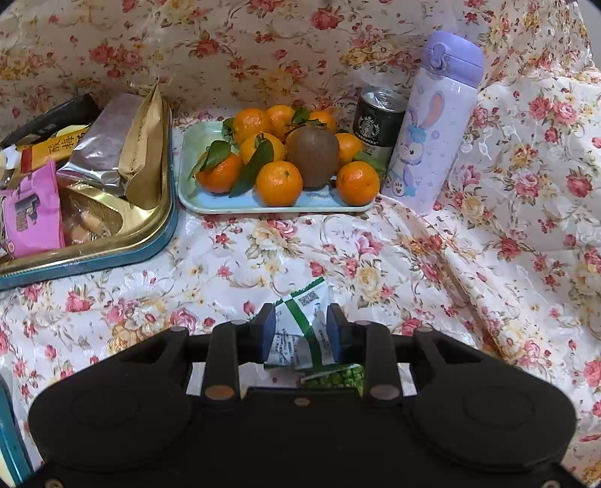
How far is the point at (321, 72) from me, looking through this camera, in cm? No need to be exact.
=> 26 cm
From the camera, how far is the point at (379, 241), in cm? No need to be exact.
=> 25 cm
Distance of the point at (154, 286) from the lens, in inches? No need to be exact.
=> 7 in
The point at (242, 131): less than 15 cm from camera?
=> No
